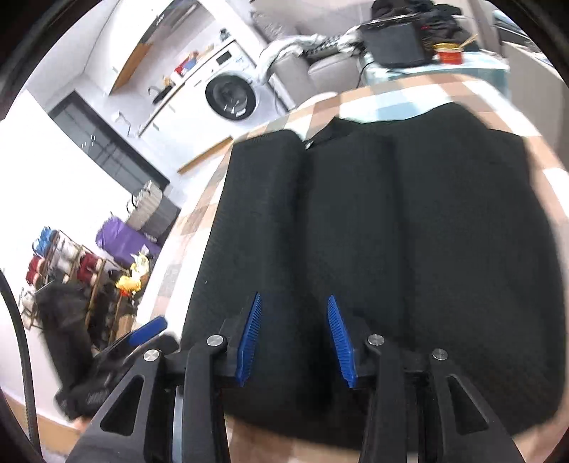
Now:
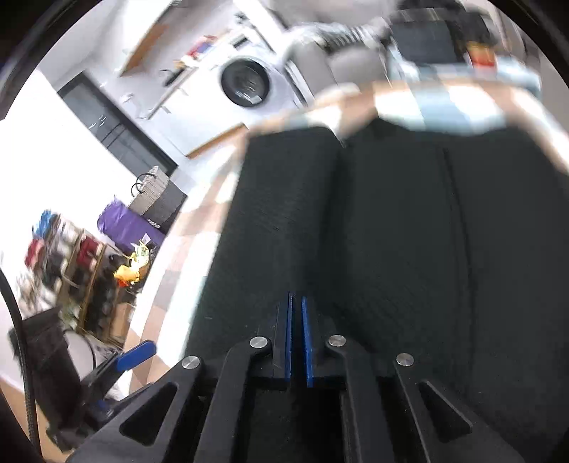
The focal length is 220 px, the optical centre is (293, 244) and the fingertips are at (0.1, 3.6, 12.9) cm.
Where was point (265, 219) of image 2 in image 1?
[245, 217]
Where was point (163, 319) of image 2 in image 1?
[167, 305]
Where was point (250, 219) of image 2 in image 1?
[233, 218]
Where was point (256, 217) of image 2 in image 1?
[238, 215]
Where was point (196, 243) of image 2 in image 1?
[193, 239]
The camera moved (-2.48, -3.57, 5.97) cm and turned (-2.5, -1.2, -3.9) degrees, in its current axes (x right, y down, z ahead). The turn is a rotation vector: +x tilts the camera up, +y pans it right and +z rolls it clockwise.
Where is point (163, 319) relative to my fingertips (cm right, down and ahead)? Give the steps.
In image 1: (167, 305)
Lens distortion: too large to triangulate
Depth by eye ≈ 26.8 cm
Right of the camera ≈ -19.0 cm
Down from the camera ≈ 11.0 cm
Offset = (right, down, depth) - fingertips = (-19.0, 11.0, 26.8) - (0.1, 3.6, 12.9) = (-19.1, 7.4, 13.9) cm
Would the fingertips close on that exact spot? no
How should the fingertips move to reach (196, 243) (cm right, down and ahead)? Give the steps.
In image 1: (193, 239)
Lens distortion: small
Without the rotation = (193, 239) rotated by (2.5, 1.2, 3.9) degrees = (199, 223)
Disparity in y = 223 - 243 = -20 px
Pixels from centre = 223 - 244 = -21 px
Depth = (focal length * move down - pixels from centre * move ahead) / disparity = (220 * (-3.57) - (-21) * 5.97) / (-20) = (-785.4 - (-125.37)) / (-20) = -660.03 / (-20) = 33.0 cm
Right of the camera ≈ -15.7 cm
Down from the camera ≈ -0.2 cm
Offset = (right, down, depth) - fingertips = (-15.7, -0.2, 33.0) - (0.1, 3.6, 12.9) = (-15.8, -3.8, 20.1) cm
Would the fingertips close on that exact spot? no
